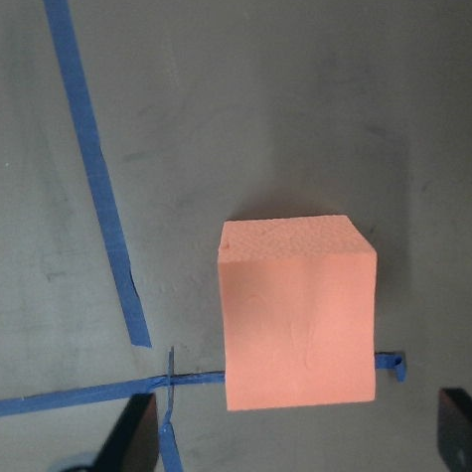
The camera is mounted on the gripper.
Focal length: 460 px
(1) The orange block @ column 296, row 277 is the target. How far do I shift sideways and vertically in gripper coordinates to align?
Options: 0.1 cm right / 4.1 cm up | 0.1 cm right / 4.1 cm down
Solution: 0.1 cm right / 4.1 cm up
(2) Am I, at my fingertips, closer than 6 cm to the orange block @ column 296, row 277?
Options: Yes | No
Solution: Yes
